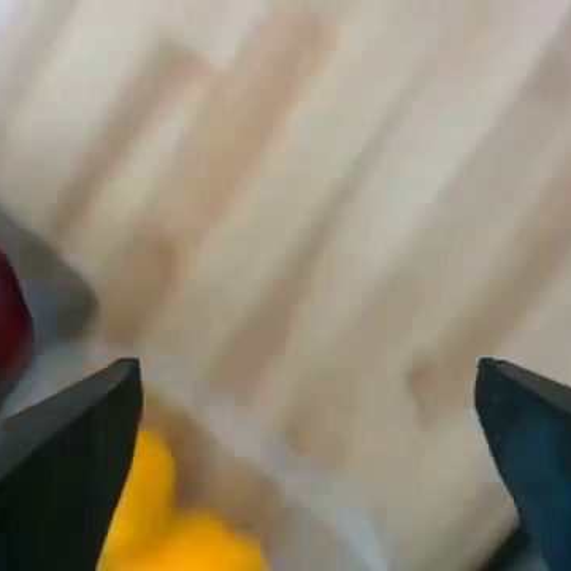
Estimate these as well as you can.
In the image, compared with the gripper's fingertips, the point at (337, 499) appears lower.
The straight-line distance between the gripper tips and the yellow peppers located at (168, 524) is 18.8 cm.
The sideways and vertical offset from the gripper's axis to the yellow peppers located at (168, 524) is 5.9 cm to the left and 14.3 cm down.
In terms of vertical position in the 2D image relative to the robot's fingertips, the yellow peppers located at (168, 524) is further down.
